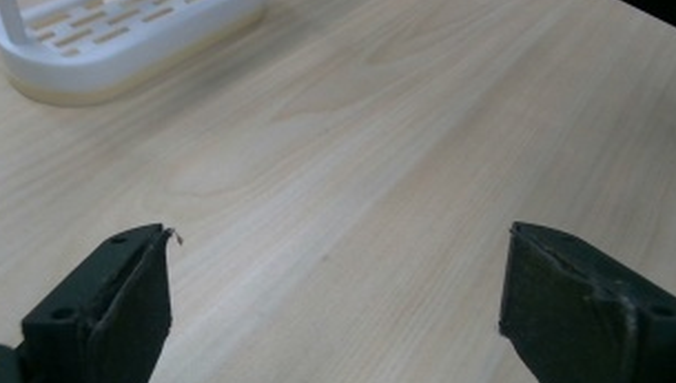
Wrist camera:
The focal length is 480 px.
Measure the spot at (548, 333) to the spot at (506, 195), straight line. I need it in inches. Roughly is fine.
~7 inches
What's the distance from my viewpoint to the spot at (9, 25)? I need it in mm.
~197 millimetres
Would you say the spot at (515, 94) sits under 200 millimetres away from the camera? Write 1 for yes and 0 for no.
0
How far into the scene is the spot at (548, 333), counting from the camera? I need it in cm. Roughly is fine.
~8 centimetres
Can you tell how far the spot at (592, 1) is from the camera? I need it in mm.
~441 millimetres
